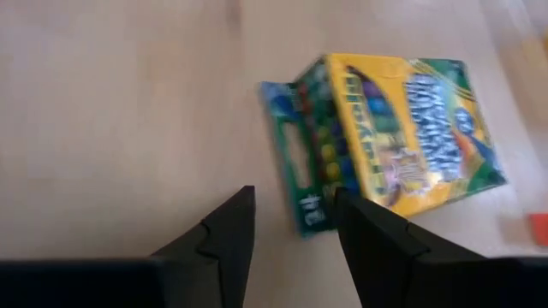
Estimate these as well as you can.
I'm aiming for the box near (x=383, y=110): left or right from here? right
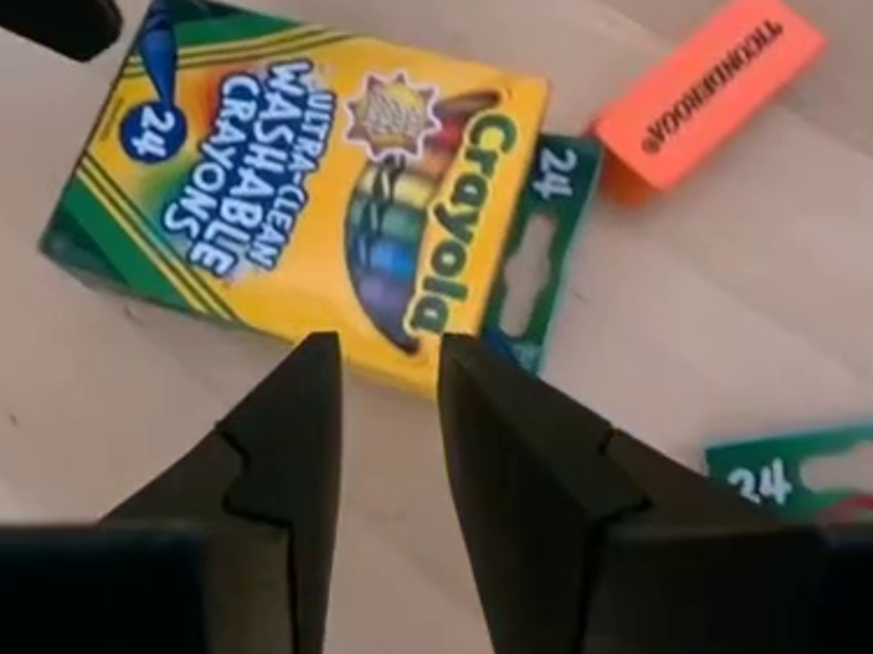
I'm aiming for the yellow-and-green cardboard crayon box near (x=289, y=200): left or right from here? left
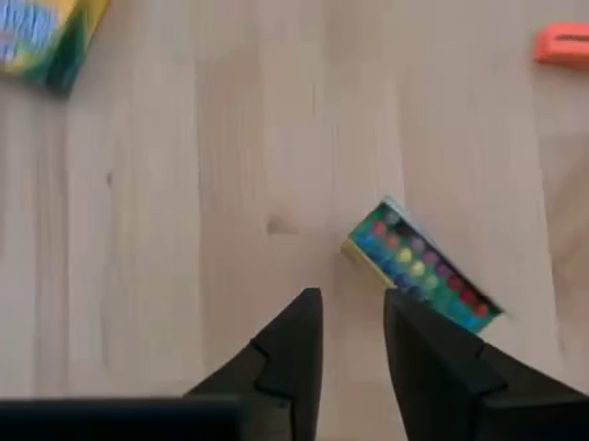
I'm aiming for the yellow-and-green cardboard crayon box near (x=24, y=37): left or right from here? left
